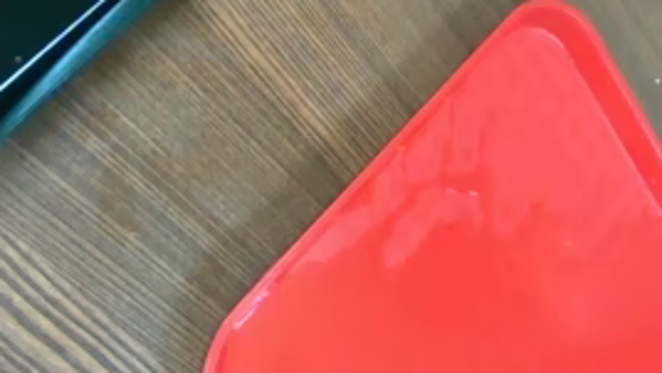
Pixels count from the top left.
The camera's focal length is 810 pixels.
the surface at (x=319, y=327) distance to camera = 0.387 m
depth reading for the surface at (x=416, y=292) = 0.414 m
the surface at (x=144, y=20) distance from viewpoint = 0.337 m
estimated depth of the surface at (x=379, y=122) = 0.398 m
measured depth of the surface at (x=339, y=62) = 0.384 m
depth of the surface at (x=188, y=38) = 0.346 m
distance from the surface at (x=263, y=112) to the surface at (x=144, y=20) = 0.067 m
